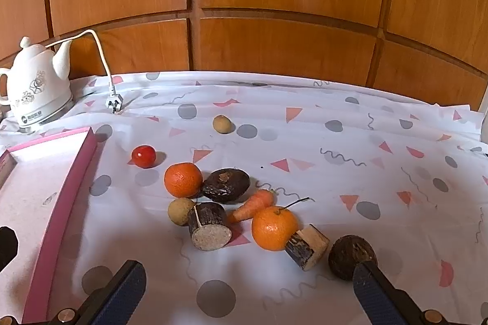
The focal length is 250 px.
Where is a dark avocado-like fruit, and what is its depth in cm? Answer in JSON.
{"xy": [226, 184], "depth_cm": 24.1}
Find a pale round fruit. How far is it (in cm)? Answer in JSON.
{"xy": [181, 210], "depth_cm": 22.3}
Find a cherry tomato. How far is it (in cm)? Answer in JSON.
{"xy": [143, 156], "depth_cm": 27.8}
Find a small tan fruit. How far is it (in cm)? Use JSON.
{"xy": [221, 124], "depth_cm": 34.7}
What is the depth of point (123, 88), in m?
0.457
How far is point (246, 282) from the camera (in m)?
0.190
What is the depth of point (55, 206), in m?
0.191
